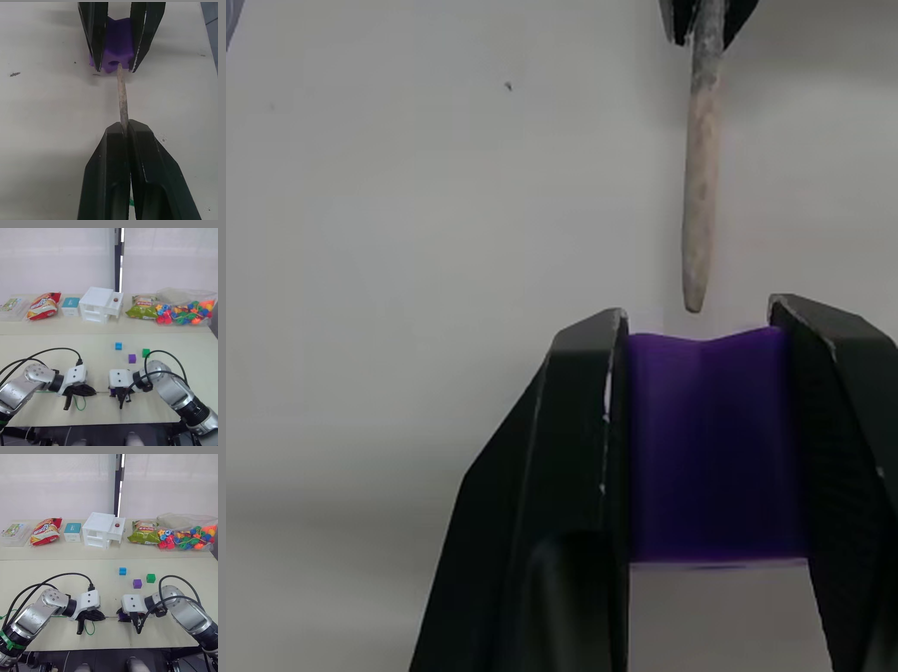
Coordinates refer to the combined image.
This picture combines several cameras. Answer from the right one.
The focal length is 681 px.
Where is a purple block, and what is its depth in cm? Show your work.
Pixel: (713, 434)
Edge pixels: (708, 340), (720, 565)
Span in the image = √((720 − 708)² + (565 − 340)²) = 225 px
Actual span ≈ 2.6 cm
Distance = focal length × actual span ÷ span in the image = 681 × 2.6 ÷ 225 = 7.9 cm
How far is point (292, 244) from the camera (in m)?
0.12
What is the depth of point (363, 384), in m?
0.11
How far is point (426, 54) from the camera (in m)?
0.13
